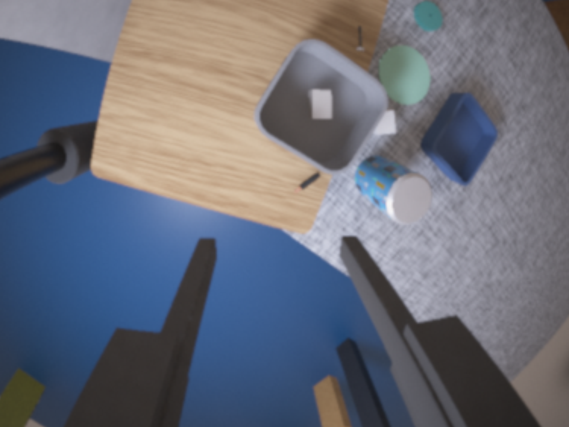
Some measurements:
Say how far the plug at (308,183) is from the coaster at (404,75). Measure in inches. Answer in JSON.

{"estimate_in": 8.9}

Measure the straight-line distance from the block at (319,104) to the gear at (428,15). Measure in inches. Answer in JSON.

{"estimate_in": 9.6}

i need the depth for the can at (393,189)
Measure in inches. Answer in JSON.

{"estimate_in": 12.8}

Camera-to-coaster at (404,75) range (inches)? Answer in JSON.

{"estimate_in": 15.3}

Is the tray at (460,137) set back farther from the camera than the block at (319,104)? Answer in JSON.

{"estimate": true}

